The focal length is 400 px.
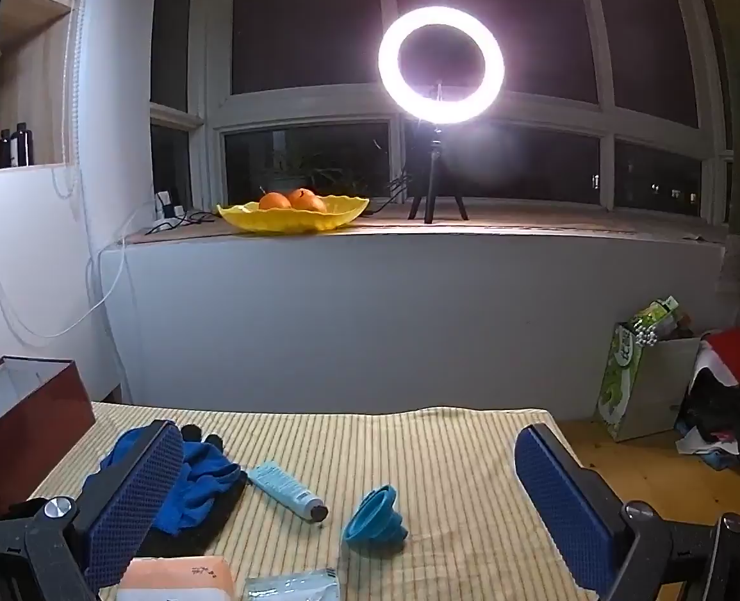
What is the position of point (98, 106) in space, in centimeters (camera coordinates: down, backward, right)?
(-44.7, -65.7, -60.2)

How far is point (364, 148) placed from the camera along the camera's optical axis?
1.362 meters

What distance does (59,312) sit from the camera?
59.2cm

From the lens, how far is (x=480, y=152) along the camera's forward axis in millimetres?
1363

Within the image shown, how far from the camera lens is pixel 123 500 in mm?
65

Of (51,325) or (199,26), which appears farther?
(199,26)

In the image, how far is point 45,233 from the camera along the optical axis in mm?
548

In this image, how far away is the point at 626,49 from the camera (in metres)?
1.179

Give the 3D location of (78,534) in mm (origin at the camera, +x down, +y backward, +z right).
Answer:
(45, -50, -56)

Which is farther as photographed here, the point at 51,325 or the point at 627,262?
the point at 627,262

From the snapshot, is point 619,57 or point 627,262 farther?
point 619,57

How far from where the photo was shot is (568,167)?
1.375m

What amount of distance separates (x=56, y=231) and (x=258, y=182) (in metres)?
0.892

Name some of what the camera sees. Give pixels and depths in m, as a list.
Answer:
- blue funnel [375, 519]: 0.284 m
- pale tube [286, 489]: 0.341 m

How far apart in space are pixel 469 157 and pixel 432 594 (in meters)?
1.392

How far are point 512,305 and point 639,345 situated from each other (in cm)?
28.6

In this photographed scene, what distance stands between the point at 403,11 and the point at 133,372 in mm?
1477

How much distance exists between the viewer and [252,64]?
124.1cm
